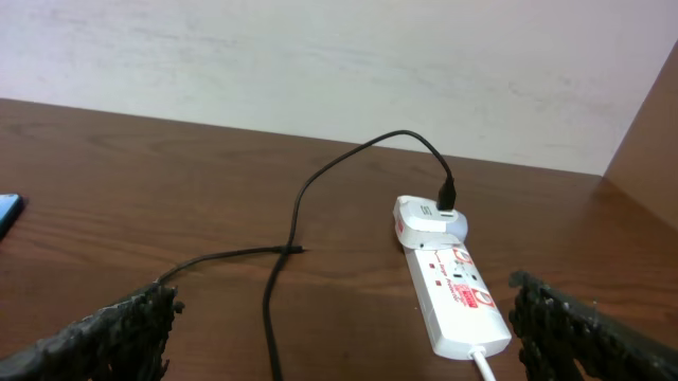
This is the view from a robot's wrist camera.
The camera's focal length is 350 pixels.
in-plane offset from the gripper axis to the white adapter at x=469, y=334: 102 mm right / 139 mm down
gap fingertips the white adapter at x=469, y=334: 210 mm
